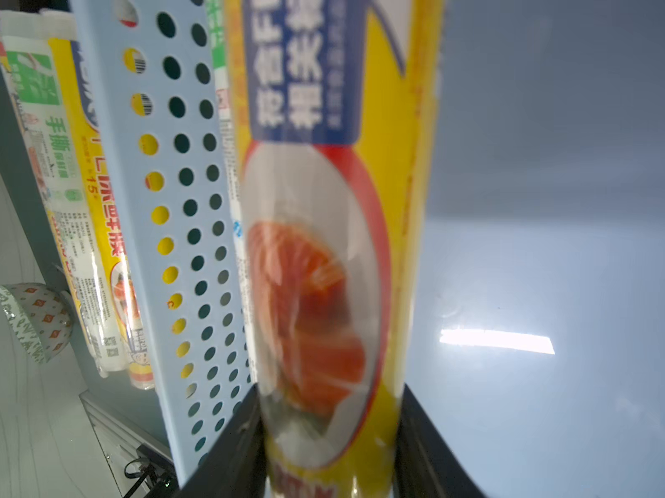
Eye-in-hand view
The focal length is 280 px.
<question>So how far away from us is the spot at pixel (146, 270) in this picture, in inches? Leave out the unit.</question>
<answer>4.9</answer>
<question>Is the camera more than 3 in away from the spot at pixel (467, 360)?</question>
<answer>Yep.</answer>
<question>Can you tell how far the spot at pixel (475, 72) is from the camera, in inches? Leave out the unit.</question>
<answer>4.7</answer>
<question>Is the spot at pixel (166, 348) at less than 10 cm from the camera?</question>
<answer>Nope.</answer>
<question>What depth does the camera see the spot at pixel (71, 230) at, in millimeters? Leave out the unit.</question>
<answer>234</answer>
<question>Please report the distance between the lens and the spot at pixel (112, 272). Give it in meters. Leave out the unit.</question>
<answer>0.236</answer>
